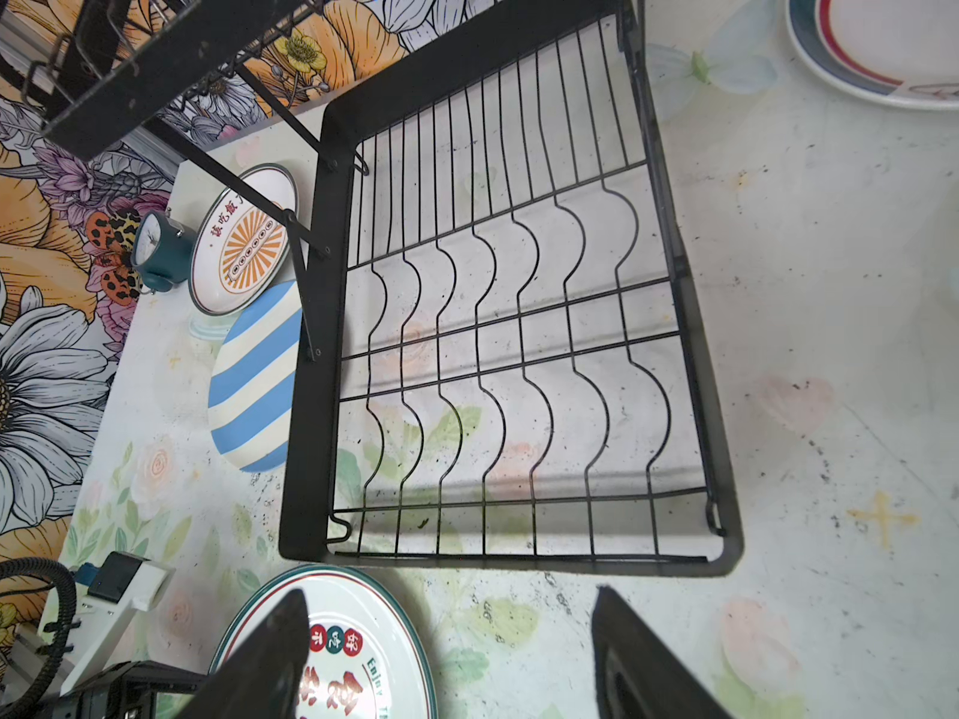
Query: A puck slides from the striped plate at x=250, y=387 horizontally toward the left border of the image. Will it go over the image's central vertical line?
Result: no
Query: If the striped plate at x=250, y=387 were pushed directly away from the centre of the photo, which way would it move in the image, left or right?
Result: left
